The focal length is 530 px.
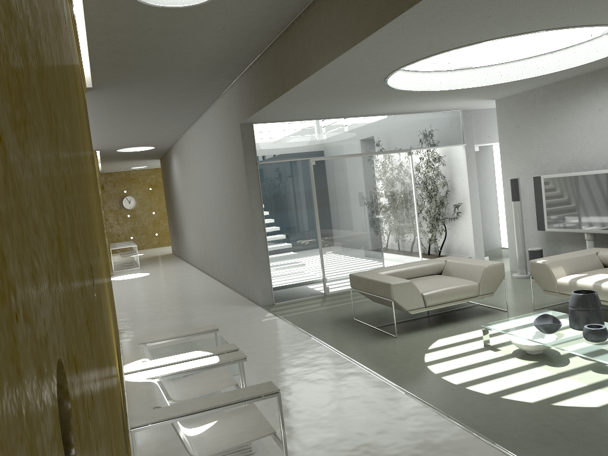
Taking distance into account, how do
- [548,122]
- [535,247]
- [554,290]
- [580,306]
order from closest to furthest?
[580,306] < [554,290] < [548,122] < [535,247]

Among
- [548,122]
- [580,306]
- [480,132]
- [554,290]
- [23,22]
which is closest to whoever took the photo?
[23,22]

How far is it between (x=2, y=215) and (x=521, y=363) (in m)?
4.67

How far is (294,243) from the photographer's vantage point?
799 centimetres

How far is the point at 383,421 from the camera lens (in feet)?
11.8

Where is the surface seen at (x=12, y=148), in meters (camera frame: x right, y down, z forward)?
(-0.20, -0.06, 0.37)

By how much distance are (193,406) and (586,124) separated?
632 cm

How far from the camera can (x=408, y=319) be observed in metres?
6.11

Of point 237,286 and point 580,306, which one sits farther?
point 237,286

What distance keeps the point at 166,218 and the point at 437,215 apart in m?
15.0

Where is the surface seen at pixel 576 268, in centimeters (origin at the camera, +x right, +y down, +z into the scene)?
(297, 44, 572)

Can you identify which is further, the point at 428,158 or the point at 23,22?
the point at 428,158

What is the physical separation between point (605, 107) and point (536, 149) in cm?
121

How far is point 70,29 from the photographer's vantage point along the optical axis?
323cm

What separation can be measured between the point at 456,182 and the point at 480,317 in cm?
401

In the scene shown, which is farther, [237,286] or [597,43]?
[237,286]

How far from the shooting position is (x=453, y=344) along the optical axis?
5060mm

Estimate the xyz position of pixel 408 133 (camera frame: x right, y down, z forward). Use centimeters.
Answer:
(171, -154, 864)

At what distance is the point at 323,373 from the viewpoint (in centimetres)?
469

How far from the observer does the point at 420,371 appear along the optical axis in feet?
14.6

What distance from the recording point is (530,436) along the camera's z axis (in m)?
3.18

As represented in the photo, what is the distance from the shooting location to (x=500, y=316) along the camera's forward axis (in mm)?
5836

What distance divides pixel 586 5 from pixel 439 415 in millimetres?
3054
